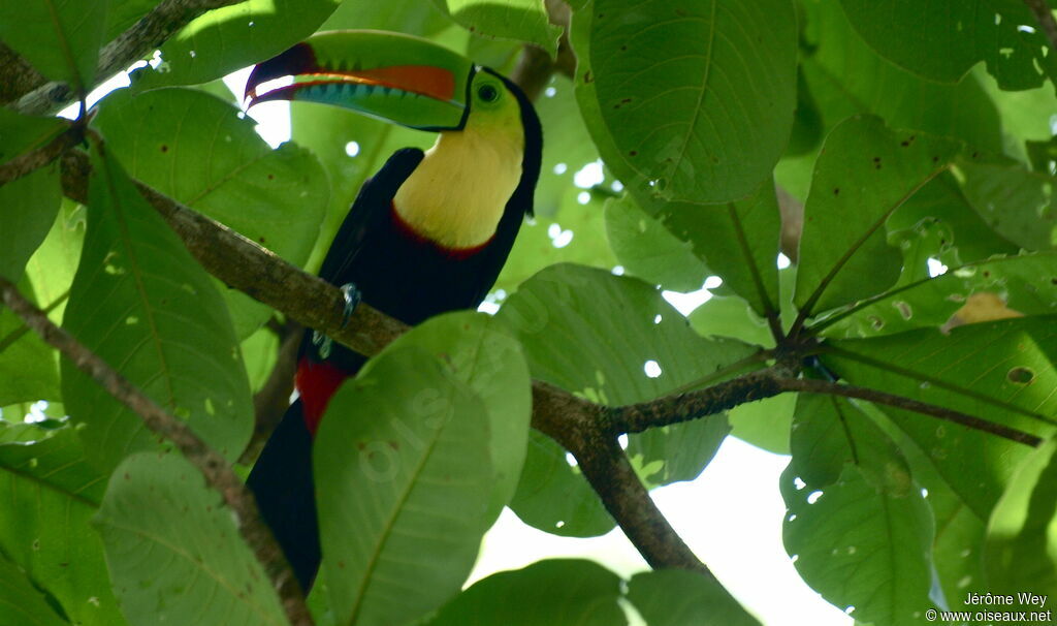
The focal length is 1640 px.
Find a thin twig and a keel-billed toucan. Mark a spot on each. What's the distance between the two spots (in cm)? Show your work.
Thin twig: at (774, 387), depth ≈ 88.1 cm
Keel-billed toucan: at (398, 221), depth ≈ 118.5 cm
Offset in the image plane ≈ 25.0 cm
Depth offset = 118.5 − 88.1 = 30.4 cm
Straight-line distance = √(offset in the image plane² + depth offset²) = √(25.0² + 30.4²) = 39.4 cm
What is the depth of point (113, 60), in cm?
87.2
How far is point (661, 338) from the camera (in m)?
0.951
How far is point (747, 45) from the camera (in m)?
0.856
